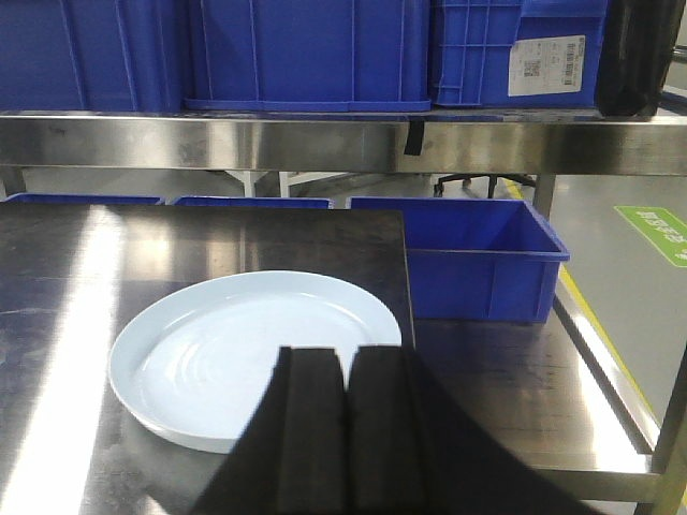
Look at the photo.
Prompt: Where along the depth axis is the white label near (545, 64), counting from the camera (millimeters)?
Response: It's about 730 millimeters away.

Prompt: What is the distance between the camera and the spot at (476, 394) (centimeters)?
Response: The depth is 94.7 centimeters.

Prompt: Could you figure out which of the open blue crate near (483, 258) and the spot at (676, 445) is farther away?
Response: That's the open blue crate near (483, 258).

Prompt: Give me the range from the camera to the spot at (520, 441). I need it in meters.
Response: Its depth is about 0.842 meters.

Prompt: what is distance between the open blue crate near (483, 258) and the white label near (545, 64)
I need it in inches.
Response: Somewhere around 18.1 inches.

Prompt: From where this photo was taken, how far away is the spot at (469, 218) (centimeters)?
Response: 141.9 centimeters from the camera.

